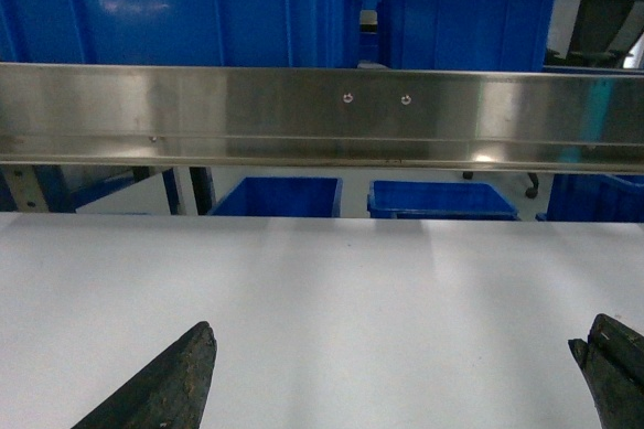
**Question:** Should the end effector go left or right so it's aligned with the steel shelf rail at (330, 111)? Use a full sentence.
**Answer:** With the gripper as reference, the steel shelf rail at (330, 111) sits to the left.

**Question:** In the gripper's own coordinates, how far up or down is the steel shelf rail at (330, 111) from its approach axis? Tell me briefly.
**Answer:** It's 5cm down in the gripper's frame.

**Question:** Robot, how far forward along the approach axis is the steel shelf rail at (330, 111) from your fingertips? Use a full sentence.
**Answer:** Measured along the approach axis, the fingertips are short of the steel shelf rail at (330, 111) by 37cm.

